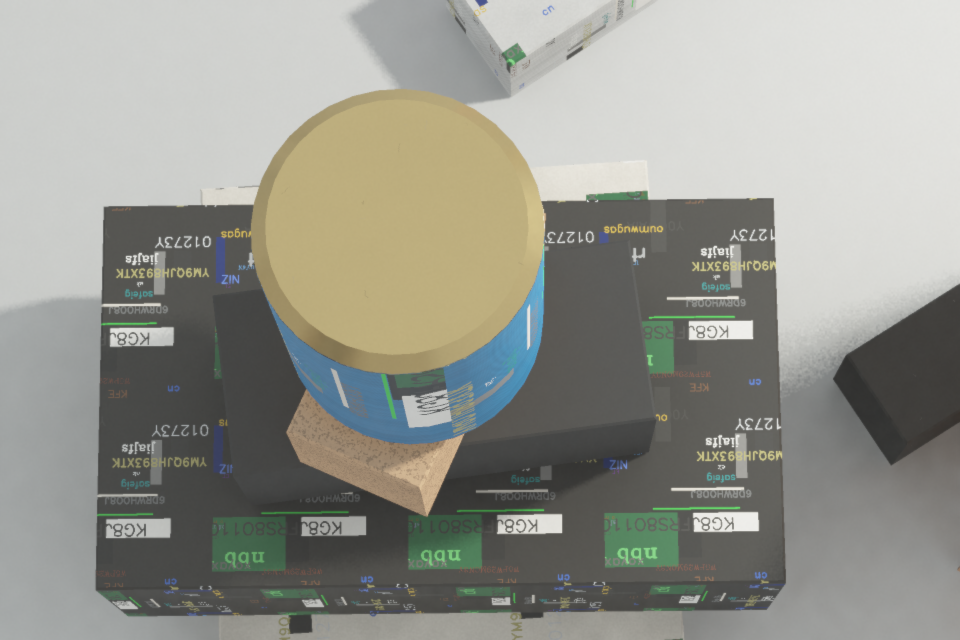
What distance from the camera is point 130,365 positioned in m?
0.920

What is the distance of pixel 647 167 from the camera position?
1040mm

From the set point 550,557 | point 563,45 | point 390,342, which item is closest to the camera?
point 390,342

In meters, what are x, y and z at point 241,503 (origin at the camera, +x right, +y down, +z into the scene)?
(-0.078, 0.060, 0.910)

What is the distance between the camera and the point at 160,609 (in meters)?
0.959

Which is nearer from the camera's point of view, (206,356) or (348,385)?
(348,385)

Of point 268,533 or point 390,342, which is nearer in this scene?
point 390,342

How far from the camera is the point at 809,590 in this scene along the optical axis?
1.005 metres

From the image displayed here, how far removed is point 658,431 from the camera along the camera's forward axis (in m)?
0.912

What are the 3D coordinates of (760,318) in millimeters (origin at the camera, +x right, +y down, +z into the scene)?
(92, 0, 920)

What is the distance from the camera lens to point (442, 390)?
0.724 meters

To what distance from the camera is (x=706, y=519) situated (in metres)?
0.906

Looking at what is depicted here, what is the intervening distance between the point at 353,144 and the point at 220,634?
12.60 inches

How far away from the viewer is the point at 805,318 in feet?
3.367

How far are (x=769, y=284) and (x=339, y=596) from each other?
0.577ft

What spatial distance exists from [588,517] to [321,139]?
242 millimetres

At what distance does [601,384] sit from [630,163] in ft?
0.577
